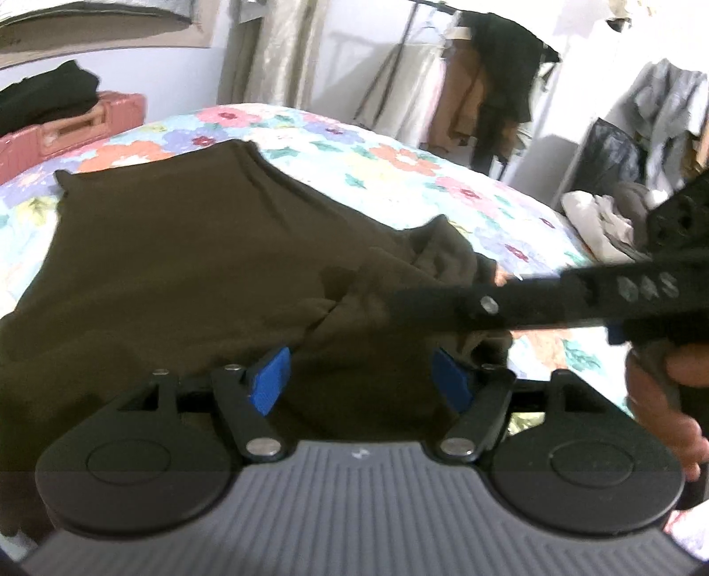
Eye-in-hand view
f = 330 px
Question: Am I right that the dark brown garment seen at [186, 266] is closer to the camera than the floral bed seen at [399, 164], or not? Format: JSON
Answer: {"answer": true}

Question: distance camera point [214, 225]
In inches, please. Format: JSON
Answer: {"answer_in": 12.2}

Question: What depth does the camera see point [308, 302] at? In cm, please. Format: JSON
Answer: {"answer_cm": 26.1}

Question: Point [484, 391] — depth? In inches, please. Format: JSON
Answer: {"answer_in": 3.3}

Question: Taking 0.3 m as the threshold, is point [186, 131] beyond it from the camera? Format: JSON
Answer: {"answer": true}

